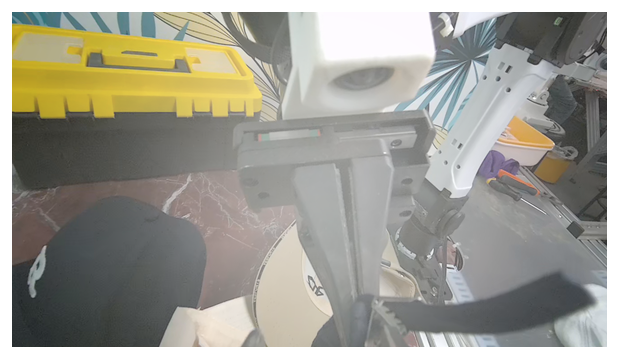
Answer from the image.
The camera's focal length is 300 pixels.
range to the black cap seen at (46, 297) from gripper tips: 32.2cm
